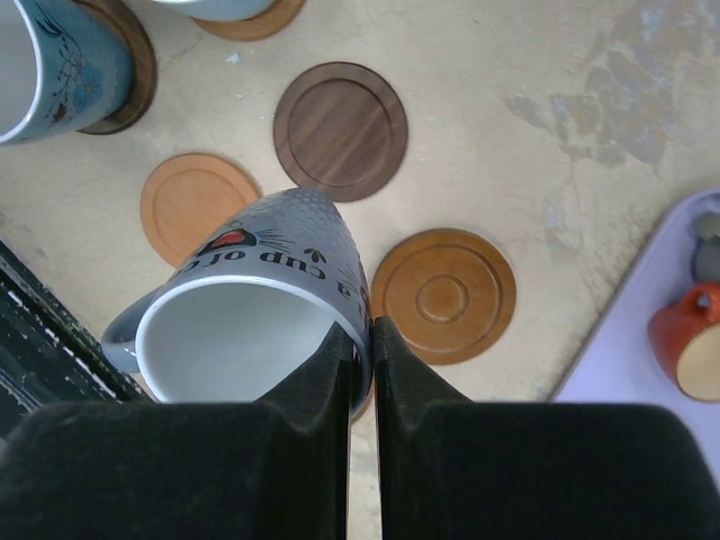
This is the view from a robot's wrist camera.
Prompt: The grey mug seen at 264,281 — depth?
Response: 11.0 centimetres

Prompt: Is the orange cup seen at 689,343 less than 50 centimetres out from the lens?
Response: yes

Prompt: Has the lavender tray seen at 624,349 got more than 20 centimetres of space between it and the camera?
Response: yes

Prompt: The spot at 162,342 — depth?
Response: 13.0 centimetres

